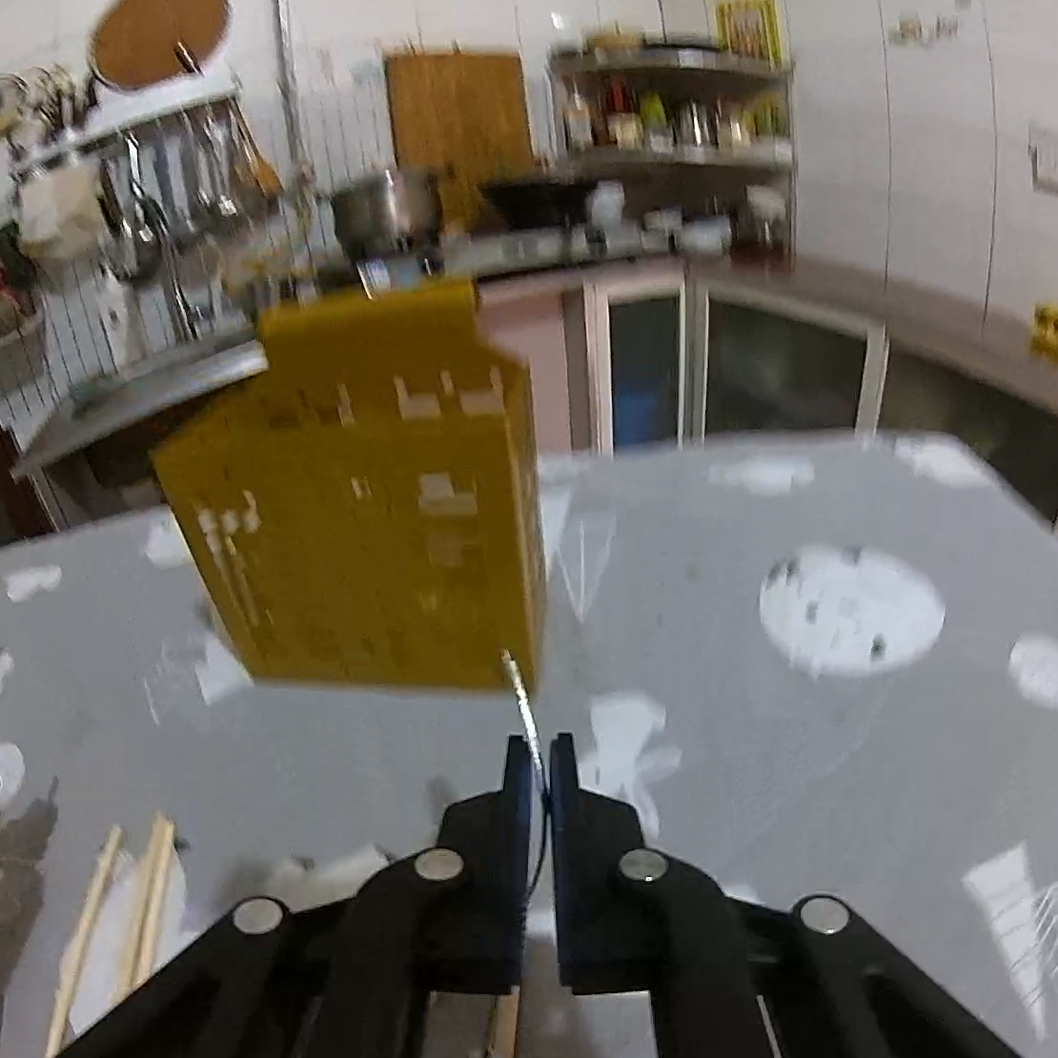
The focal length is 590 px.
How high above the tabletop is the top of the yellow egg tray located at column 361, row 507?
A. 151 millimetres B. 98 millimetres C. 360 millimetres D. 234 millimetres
A.
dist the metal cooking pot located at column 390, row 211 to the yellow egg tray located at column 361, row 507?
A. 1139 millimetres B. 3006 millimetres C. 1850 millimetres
A.
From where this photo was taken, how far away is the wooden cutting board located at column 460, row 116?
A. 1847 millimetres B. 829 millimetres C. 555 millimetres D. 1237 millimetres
D.
